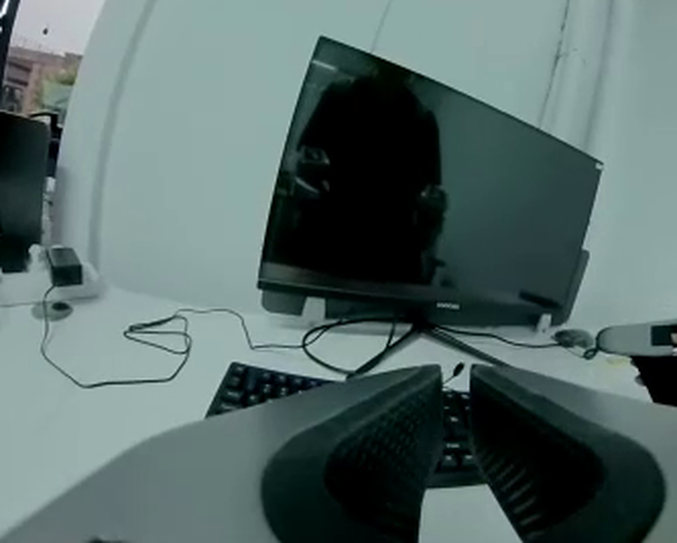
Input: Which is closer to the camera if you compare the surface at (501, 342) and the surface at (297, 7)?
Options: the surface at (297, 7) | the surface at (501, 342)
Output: the surface at (297, 7)
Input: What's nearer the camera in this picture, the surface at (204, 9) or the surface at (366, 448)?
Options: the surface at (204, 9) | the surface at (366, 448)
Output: the surface at (366, 448)
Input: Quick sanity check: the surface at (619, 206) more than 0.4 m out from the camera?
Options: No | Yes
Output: Yes
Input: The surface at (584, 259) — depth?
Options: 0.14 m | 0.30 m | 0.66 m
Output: 0.66 m
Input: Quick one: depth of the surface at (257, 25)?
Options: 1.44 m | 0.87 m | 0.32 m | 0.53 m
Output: 0.53 m
